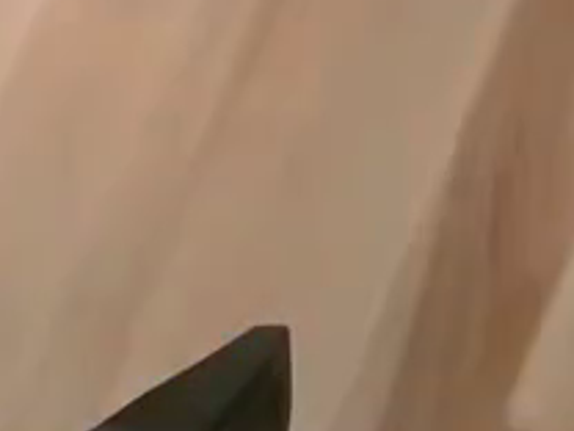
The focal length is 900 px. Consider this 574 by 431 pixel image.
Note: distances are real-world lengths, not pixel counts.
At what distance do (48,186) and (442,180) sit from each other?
0.115 metres

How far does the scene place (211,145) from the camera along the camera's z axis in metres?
0.267

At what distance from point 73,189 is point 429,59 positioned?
111mm

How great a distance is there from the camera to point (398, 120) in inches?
10.14

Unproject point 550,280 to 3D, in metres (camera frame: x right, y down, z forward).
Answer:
(0.074, 0.018, 0.244)

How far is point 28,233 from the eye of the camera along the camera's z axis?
0.273m

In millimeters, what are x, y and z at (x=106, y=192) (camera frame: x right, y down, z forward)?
(-51, -7, 271)

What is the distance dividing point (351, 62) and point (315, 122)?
21mm

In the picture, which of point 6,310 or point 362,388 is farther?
point 6,310

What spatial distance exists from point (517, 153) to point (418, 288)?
4.8cm

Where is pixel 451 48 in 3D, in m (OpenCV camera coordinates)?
(0.048, -0.049, 0.258)

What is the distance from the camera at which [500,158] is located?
0.822 ft

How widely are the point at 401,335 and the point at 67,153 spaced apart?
0.367 ft

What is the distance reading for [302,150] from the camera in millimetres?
262

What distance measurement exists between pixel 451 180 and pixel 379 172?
0.021m

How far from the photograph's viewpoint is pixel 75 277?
0.882 ft

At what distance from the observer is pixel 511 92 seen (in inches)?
9.94

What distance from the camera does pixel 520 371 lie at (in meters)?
0.242

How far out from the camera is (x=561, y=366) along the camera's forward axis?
0.240 m
